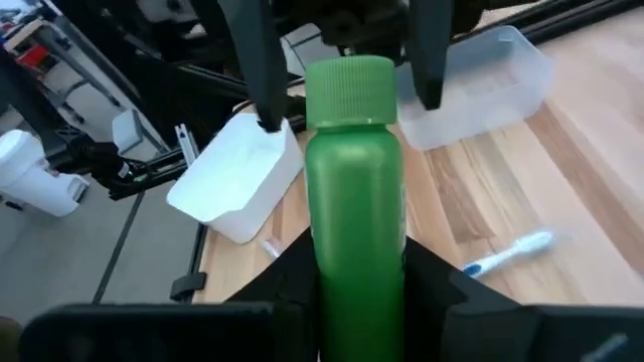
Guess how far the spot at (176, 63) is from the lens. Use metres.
0.497 m.
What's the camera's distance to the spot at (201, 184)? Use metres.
0.526 m.
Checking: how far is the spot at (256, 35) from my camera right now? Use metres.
0.100 m.
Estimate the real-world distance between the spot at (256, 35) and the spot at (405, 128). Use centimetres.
36.0 cm.
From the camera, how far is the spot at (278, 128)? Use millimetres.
93 mm.
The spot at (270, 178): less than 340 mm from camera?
No.
